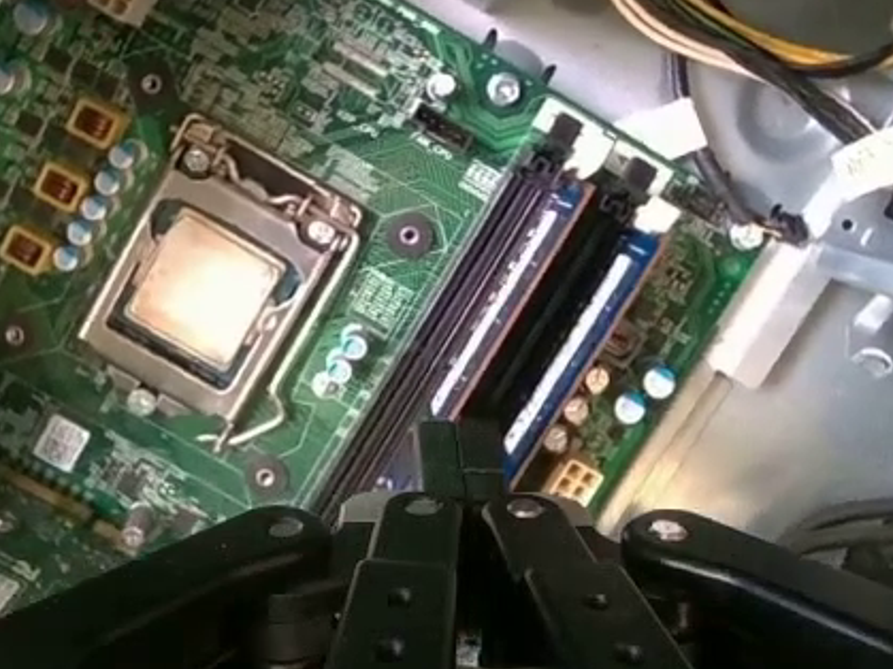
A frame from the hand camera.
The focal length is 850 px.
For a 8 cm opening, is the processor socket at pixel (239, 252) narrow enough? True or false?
true
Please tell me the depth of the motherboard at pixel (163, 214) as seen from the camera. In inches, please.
8.3
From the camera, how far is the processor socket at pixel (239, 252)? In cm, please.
21.0
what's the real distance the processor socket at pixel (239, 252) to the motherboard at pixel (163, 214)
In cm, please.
2.2
